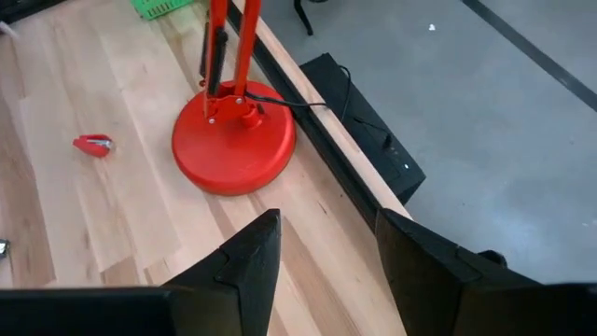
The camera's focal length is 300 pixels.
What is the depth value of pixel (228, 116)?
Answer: 0.322 m
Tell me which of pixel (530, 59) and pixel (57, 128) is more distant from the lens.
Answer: Pixel (530, 59)
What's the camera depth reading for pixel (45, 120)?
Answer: 0.410 m
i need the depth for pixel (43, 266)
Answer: 0.331 m
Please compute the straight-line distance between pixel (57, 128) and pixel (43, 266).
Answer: 0.184 m
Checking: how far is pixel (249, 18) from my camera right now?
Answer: 0.235 m
